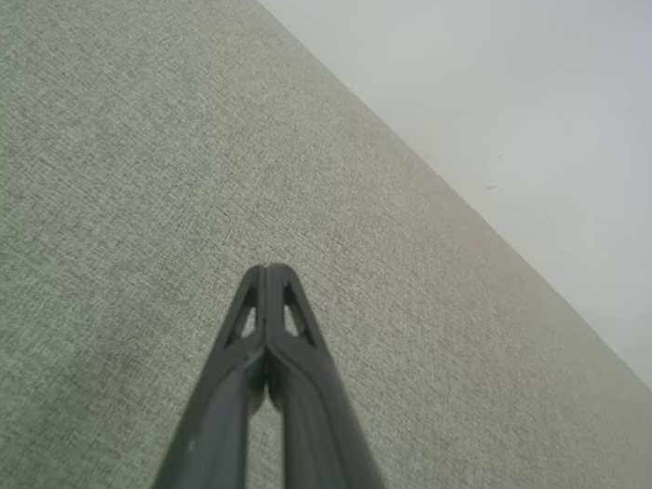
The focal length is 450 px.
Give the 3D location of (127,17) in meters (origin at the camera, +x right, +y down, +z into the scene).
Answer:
(-0.094, -0.109, 0.206)

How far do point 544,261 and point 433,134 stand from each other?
0.838 ft

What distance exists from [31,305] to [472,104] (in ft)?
1.787

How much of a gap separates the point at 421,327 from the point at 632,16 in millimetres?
466

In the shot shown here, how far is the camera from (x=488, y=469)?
0.222 m

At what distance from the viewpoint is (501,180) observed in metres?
0.618

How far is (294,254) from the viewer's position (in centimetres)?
19.8

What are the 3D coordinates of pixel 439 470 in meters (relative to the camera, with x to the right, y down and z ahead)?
(0.049, 0.098, 0.196)

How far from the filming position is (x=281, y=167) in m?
0.225

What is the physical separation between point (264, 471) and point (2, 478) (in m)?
0.078

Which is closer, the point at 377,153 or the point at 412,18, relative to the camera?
the point at 377,153

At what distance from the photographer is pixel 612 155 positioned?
1.934 feet

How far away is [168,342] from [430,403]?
13.2 centimetres

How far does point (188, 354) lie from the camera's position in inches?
5.60

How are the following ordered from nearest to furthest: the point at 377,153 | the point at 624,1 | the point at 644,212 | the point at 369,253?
1. the point at 369,253
2. the point at 377,153
3. the point at 624,1
4. the point at 644,212

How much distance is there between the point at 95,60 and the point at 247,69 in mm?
98

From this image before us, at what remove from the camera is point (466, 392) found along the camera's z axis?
9.44 inches

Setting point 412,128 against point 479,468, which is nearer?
point 479,468

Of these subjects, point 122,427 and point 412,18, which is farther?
point 412,18

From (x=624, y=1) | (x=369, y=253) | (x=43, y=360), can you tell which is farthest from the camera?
(x=624, y=1)

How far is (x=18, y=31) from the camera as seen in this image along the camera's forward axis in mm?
157

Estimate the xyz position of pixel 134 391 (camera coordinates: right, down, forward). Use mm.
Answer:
(-57, 44, 126)

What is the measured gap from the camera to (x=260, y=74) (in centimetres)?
26.5
